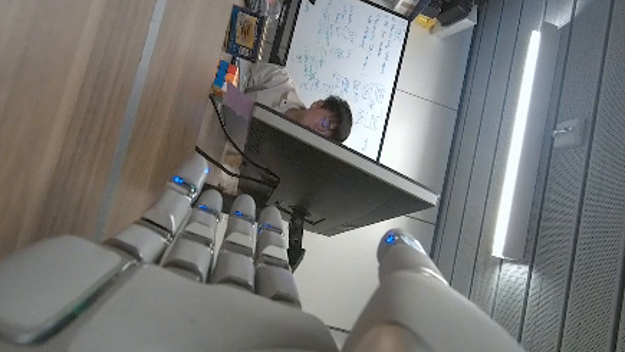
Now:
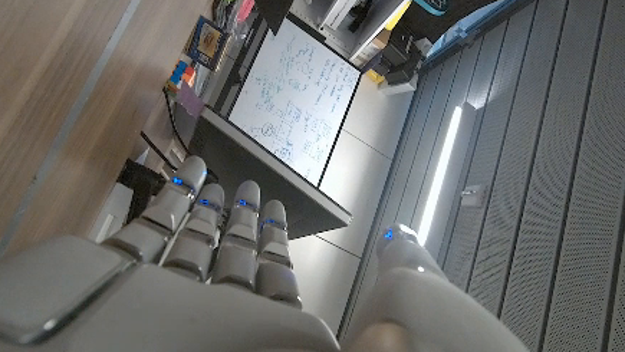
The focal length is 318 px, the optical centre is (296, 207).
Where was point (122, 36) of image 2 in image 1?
[154, 51]
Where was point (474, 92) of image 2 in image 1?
[555, 7]
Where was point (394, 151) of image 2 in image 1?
[459, 100]
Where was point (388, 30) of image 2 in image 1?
out of view
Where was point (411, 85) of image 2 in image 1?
[470, 20]
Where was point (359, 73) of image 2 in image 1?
[407, 22]
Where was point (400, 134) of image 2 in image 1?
[463, 79]
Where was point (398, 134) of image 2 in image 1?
[461, 80]
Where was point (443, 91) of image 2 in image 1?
[511, 16]
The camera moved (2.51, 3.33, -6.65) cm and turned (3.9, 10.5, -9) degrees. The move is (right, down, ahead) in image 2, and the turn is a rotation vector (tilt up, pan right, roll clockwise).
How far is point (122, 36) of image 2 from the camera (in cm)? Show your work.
Same point in image 1: (154, 51)
Lens distortion: small, but non-square pixels can throw off triangulation
Estimated depth ≈ 32.5 cm
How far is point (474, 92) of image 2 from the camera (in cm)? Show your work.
Same point in image 1: (555, 7)
Lens distortion: small, but non-square pixels can throw off triangulation
Estimated depth ≈ 236.4 cm
